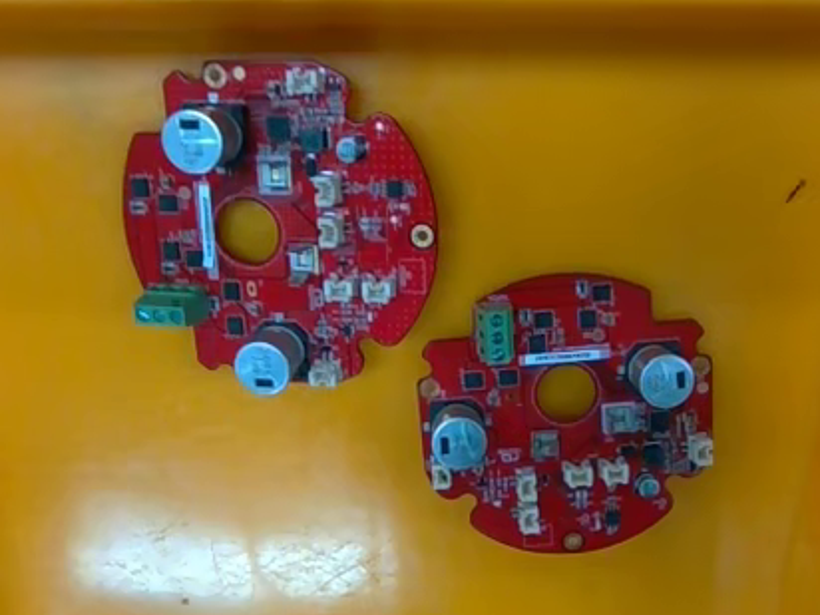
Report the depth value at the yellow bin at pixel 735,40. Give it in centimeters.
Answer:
About 21.3 cm
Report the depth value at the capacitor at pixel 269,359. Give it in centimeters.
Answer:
About 21.8 cm
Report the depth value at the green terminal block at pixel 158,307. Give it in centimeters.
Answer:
About 21.8 cm
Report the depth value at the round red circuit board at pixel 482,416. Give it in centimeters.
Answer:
About 24.3 cm
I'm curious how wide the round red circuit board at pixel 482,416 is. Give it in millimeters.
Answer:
About 91 mm
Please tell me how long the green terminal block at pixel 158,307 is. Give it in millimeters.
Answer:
About 20 mm
